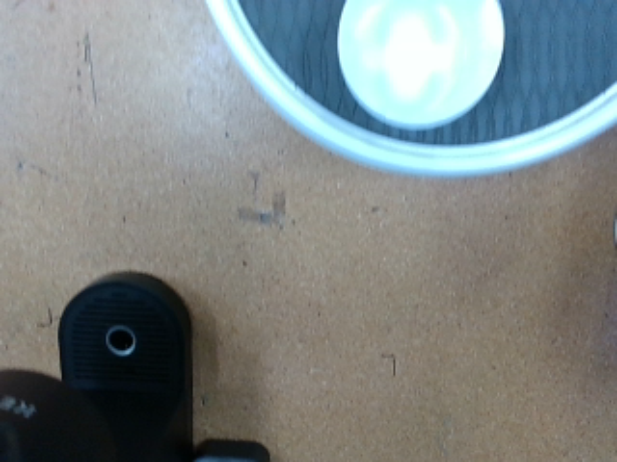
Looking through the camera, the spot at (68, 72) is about 20.7 in away.
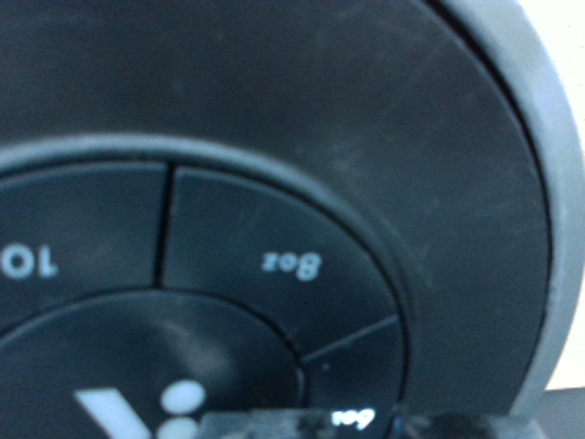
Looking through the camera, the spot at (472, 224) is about 2.5 in away.
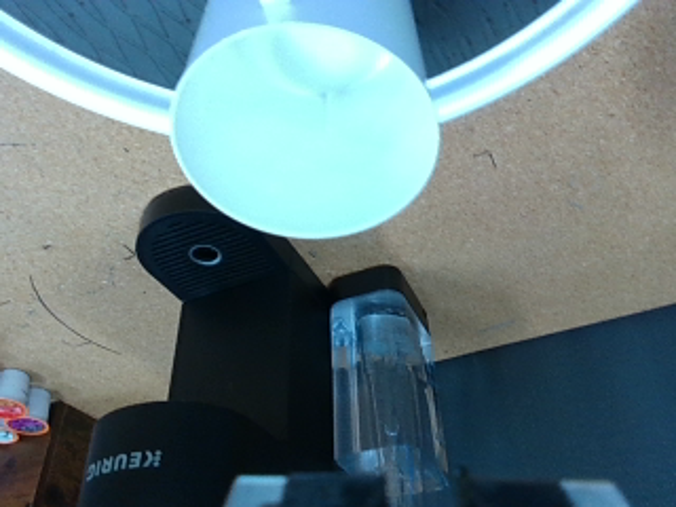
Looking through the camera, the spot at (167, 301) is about 26.6 in away.
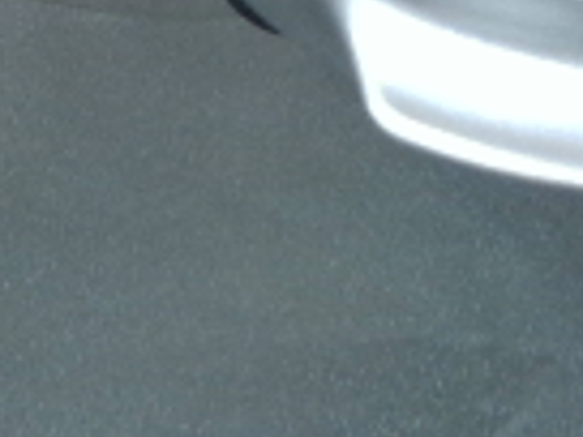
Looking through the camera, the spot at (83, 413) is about 13.8 in away.
